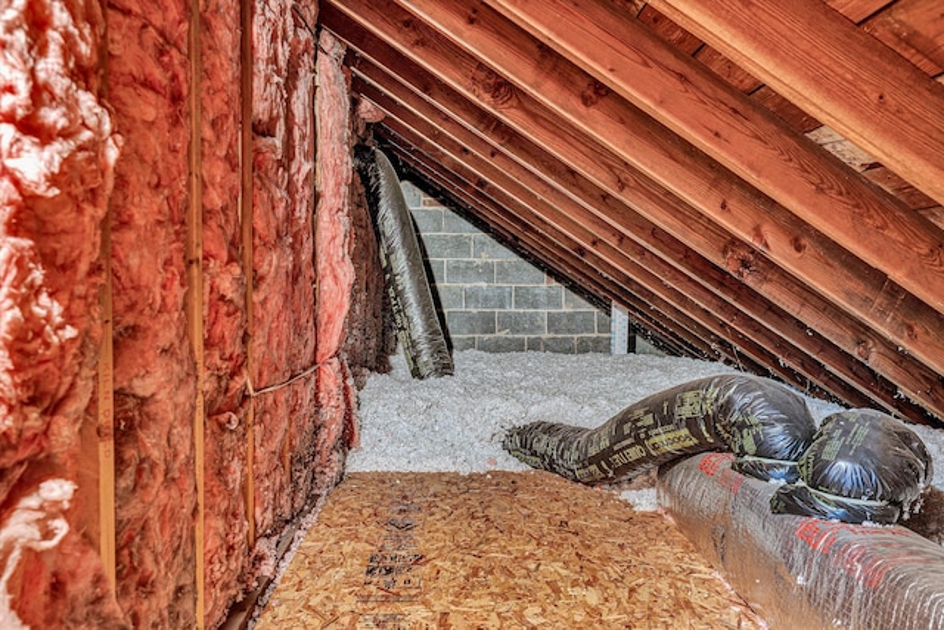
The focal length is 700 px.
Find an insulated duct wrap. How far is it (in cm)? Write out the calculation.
Pixel: (677, 431)
Edges: (509, 452), (810, 416)
Span in the image = sqrt((810 - 509)^2 + (452 - 416)^2) = 303 px
Real span: about 100.3 cm
Distance = focal length * real span / span in the image = 700 * 100.3 / 303 = 231.7 cm
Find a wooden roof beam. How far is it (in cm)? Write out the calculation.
Pixel: (649, 263)
Edges: (353, 86), (924, 418)
Span in the image = sqrt((924 - 353)^2 + (418 - 86)^2) = 661 px
Real span: about 272.1 cm
Distance = focal length * real span / span in the image = 700 * 272.1 / 661 = 288.2 cm
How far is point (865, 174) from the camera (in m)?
1.804
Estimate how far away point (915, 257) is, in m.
1.740
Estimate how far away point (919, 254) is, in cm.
174.0
